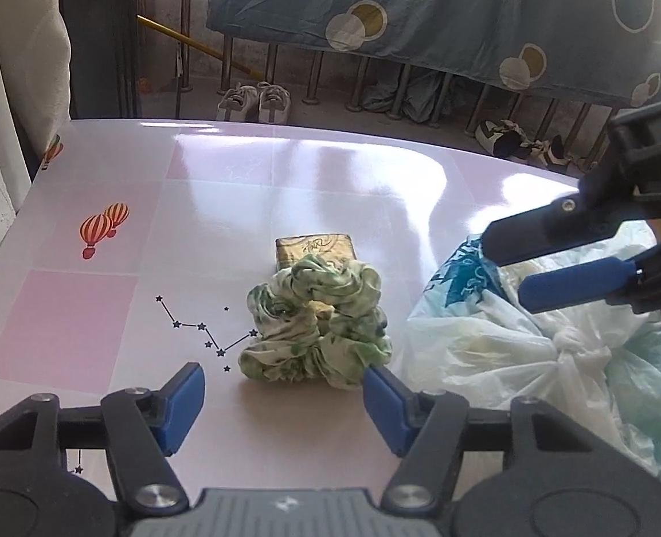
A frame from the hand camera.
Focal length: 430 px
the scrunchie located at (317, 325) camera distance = 24.2 cm.
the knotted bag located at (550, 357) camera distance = 19.6 cm.
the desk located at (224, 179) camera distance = 36.7 cm.
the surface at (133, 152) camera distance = 37.3 cm.
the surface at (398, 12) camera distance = 110.6 cm.
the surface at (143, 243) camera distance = 30.4 cm.
